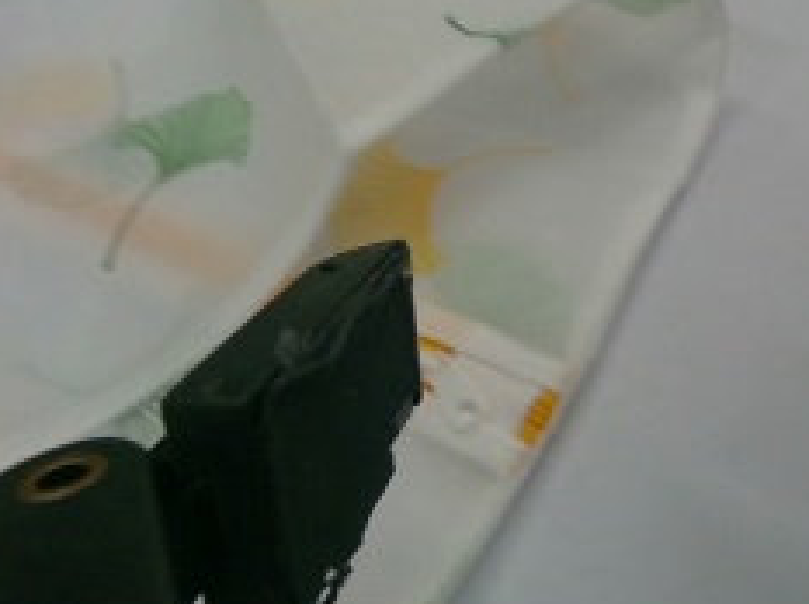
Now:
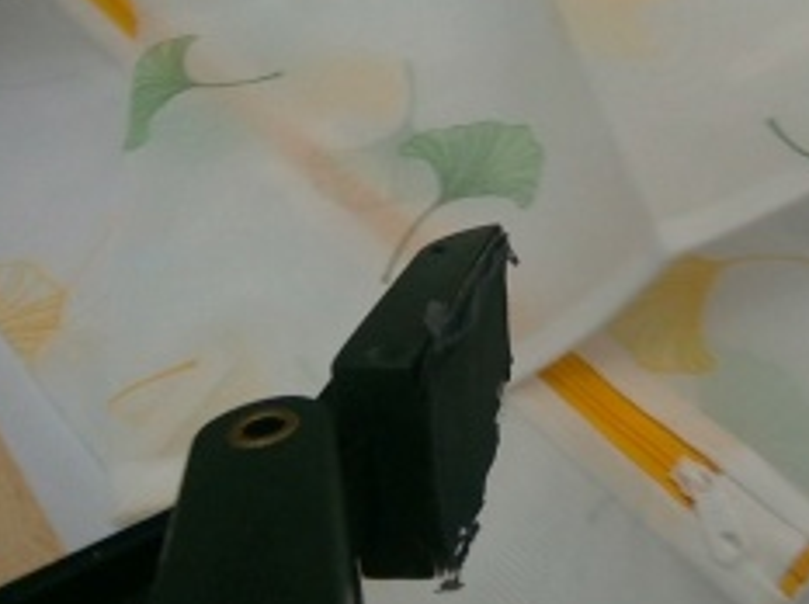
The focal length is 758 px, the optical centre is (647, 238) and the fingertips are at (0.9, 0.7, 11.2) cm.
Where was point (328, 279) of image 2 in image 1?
[43, 280]
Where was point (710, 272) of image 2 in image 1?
[430, 181]
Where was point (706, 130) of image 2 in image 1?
[385, 38]
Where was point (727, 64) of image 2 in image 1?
out of view
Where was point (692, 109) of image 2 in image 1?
[372, 23]
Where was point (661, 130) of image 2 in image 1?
[342, 47]
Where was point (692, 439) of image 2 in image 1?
[427, 330]
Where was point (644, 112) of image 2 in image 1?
[326, 37]
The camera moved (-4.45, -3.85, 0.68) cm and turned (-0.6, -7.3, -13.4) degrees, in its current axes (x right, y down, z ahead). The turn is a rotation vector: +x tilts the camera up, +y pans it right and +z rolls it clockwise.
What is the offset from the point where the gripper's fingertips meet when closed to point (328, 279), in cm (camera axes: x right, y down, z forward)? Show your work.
In image 1: (43, 280)
Lens distortion: small
Corrected for the turn = (43, 280) rotated by (0.6, 7.3, 13.4) degrees = (193, 150)
Parallax in x = 193 − 328 = -135 px
Pixels from centre = 193 − 647 = -454 px
Depth = (focal length × move right − pixels from centre × move ahead) / parallax = (758 × (-4.45) − (-454) × 0.68) / (-135) = (-3373.1 − (-308.72)) / (-135) = -3064.38 / (-135) = 22.7 cm
Right of the camera = (x − centre x) × depth / focal length = (328 − 647) × 22.7 / 758 = -9.6 cm
Down from the camera = (y − centre y) × depth / focal length = (279 − 238) × 22.7 / 758 = 1.2 cm
From the fingertips = (right, down, depth) − fingertips = (-9.6, 1.2, 22.7) − (0.9, 0.7, 11.2) = (-10.5, 0.5, 11.5) cm
Between the fingers? no
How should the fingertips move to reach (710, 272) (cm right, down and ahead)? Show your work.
In image 1: (430, 181)
Lens distortion: small
Corrected for the turn = (430, 181) rotated by (0.6, 7.3, 13.4) degrees = (550, 138)
Parallax in x = 550 − 710 = -160 px
Pixels from centre = 550 − 647 = -97 px
Depth = (focal length × move right − pixels from centre × move ahead) / parallax = (758 × (-4.45) − (-97) × 0.68) / (-160) = (-3373.1 − (-65.96)) / (-160) = -3307.14 / (-160) = 20.7 cm
Right of the camera = (x − centre x) × depth / focal length = (710 − 647) × 20.7 / 758 = 1.7 cm
Down from the camera = (y − centre y) × depth / focal length = (272 − 238) × 20.7 / 758 = 0.9 cm
From the fingertips = (right, down, depth) − fingertips = (1.7, 0.9, 20.7) − (0.9, 0.7, 11.2) = (0.8, 0.2, 9.5) cm
Between the fingers? no
